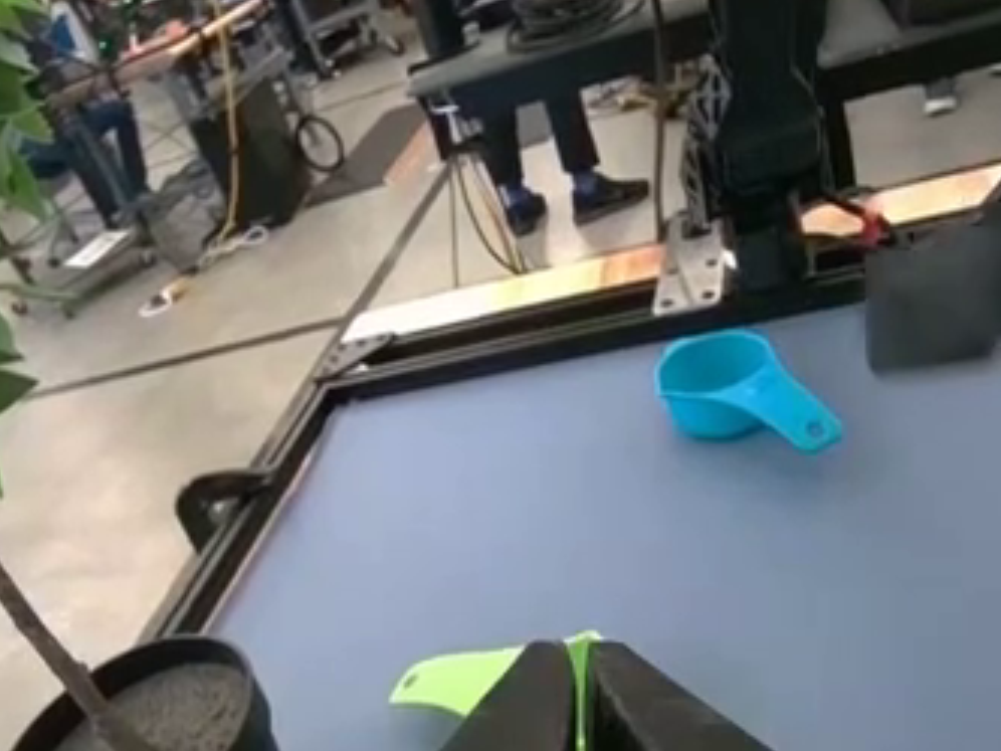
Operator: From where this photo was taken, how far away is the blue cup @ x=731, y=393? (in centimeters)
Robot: 58.0 centimeters
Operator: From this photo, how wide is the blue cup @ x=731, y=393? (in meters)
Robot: 0.062 meters
